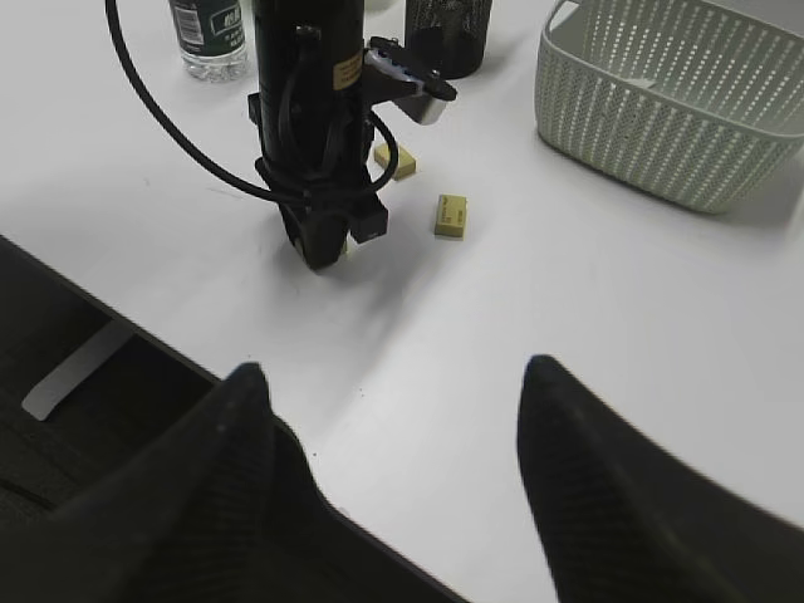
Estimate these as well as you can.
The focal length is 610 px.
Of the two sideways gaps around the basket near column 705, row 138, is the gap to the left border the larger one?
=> yes
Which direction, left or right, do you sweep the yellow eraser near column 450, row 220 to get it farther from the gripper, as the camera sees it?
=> right
